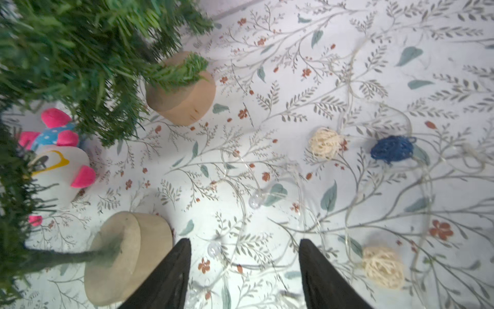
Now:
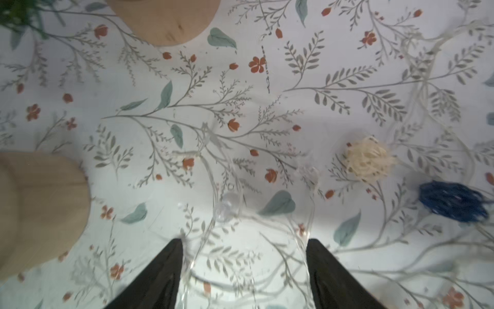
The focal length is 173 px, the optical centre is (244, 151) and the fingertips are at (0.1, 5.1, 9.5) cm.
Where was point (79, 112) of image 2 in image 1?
[151, 176]
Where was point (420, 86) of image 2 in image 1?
[350, 85]
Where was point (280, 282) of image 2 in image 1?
[290, 252]
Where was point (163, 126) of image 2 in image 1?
[196, 168]
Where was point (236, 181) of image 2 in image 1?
[244, 187]
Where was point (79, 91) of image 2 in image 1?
[150, 164]
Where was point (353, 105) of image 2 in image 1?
[307, 114]
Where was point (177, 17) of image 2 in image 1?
[193, 106]
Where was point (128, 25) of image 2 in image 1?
[170, 120]
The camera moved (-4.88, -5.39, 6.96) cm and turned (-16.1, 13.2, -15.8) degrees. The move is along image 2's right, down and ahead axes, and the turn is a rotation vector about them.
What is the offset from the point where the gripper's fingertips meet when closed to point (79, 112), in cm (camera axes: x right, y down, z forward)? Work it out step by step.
In image 1: (151, 176)
Lens distortion: small, but non-square pixels can throw off triangulation
Depth by eye ~ 17.6 cm
Right of the camera ~ -16.9 cm
Down from the camera ~ -3.7 cm
From the fingertips = (right, down, depth) - fingertips = (-16.9, -3.7, 17.6) - (0.1, 5.1, 9.5) = (-17.0, -8.8, 8.1) cm
Would the fingertips close on that exact spot? no
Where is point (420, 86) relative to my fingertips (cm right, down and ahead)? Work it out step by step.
In image 1: (350, 85)
Lens distortion: small
With the camera's turn undone = (350, 85) rotated by (16.1, -13.2, 15.8) degrees = (331, 63)
Parallax in x = 331 - 420 = -89 px
Pixels from centre = 331 - 244 = 87 px
Depth = (focal length * move right - pixels from centre * move ahead) / parallax = (173 * (-4.88) - 87 * 6.96) / (-89) = (-844.24 - 605.52) / (-89) = -1449.76 / (-89) = 16.3 cm
Right of the camera ~ 16.6 cm
Down from the camera ~ -5.7 cm
From the fingertips = (right, down, depth) - fingertips = (16.6, -5.7, 16.3) - (0.1, 5.1, 9.5) = (16.5, -10.8, 6.8) cm
Would the fingertips close on that exact spot? no
